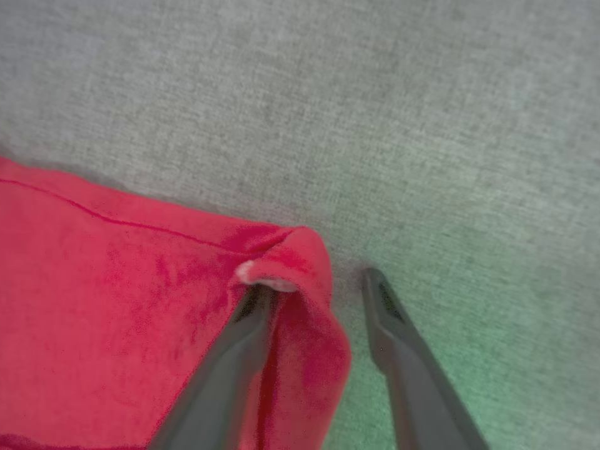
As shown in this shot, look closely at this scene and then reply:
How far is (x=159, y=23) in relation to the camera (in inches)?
3.70

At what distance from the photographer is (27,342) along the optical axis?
0.348ft

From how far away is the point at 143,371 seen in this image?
103 mm

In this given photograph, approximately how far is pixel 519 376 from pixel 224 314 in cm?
9.3

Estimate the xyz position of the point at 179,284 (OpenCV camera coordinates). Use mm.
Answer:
(-38, 19, 100)

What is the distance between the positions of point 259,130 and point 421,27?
0.185 feet

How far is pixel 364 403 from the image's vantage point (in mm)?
95

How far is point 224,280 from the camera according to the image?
0.098 m

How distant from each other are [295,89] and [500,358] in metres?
0.102

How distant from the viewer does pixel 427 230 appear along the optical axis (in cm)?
9.0

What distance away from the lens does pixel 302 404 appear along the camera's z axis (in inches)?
3.89

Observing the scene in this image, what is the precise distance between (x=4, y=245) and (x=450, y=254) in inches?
5.70

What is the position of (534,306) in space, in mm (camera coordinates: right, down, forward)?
(70, 24, 88)

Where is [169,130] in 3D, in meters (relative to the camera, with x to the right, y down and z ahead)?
(-0.040, -0.029, 0.095)

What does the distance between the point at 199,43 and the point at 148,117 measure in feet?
0.089

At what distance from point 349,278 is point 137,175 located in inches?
2.85

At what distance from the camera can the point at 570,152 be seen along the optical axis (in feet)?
0.281

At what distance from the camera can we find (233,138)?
0.305 feet
